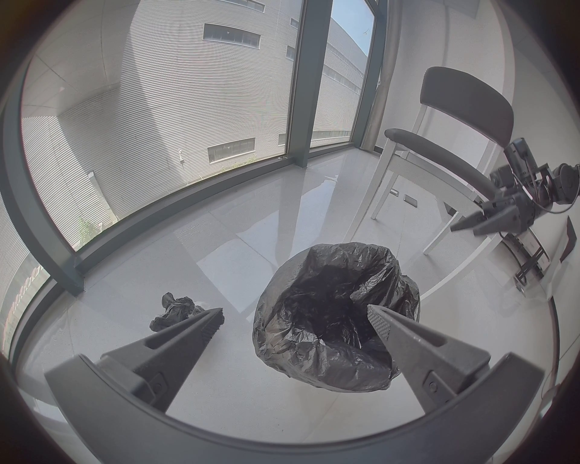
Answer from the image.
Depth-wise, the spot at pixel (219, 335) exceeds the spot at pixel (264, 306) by 5 in.
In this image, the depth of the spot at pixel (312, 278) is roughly 9 in.
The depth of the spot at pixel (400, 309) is 8 in.
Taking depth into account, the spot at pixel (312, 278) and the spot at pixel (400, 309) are 6 in apart.
